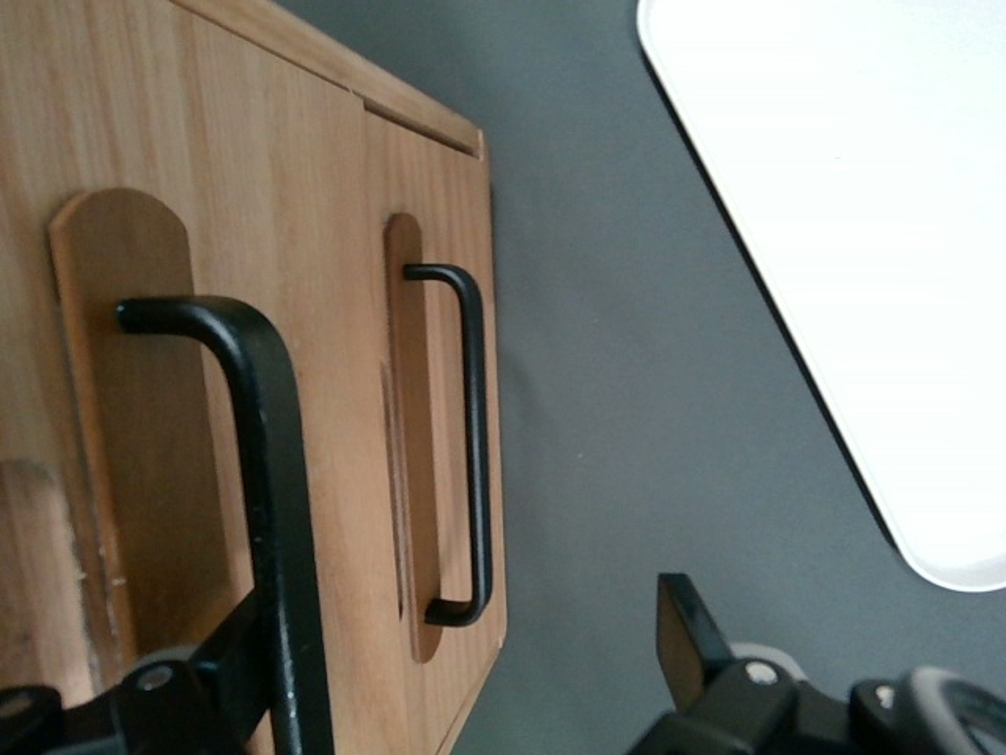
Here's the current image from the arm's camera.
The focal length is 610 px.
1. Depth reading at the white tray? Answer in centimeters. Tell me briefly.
Depth: 31.8 cm.
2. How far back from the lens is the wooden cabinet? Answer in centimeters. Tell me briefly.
17.8 cm, roughly.
